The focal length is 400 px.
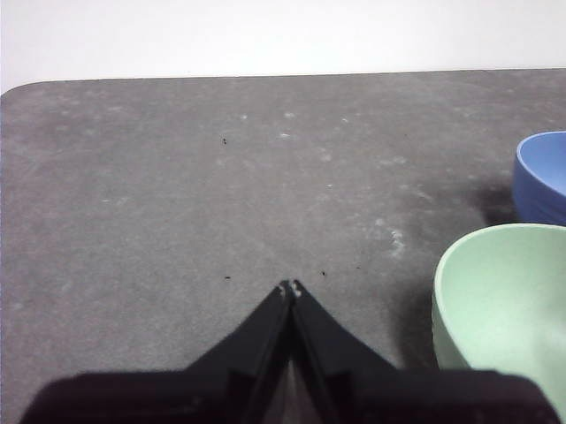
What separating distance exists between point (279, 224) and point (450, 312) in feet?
0.593

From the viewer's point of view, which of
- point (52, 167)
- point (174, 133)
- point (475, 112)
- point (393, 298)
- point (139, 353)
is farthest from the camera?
point (475, 112)

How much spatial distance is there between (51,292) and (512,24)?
0.903m

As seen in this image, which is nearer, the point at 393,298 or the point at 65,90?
the point at 393,298

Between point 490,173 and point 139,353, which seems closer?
point 139,353

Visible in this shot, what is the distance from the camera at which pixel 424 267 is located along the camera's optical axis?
1.059ft

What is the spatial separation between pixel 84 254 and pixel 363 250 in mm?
230

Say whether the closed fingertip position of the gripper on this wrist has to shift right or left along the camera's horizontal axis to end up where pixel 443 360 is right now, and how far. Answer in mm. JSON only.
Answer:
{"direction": "right", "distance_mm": 70}

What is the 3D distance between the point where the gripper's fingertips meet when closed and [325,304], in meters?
0.162

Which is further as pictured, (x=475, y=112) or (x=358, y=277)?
(x=475, y=112)

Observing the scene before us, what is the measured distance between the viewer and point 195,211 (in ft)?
1.257

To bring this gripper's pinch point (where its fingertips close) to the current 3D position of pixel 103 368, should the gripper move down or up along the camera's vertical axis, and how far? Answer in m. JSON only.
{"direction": "down", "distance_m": 0.067}

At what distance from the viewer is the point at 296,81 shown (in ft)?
2.452

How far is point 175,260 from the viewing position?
1.063ft

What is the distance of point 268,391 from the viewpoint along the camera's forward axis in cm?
9.0

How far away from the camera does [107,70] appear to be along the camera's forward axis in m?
0.731

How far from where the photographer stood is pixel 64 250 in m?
0.332

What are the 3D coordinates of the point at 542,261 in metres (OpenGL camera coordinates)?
(0.154, -0.030, -0.246)

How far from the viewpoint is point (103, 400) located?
53 millimetres

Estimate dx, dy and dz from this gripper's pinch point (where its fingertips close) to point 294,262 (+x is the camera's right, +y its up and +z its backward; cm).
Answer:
(0.4, -1.4, -19.2)

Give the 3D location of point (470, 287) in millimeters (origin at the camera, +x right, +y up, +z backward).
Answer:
(108, -45, -241)

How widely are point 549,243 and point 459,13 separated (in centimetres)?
68.3

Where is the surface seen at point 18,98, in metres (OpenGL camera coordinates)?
(-0.434, 0.183, -0.643)

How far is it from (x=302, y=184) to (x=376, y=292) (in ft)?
0.549

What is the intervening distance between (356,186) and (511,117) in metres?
0.338

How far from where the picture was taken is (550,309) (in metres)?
0.249

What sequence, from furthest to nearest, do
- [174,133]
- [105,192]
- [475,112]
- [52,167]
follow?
[475,112]
[174,133]
[52,167]
[105,192]
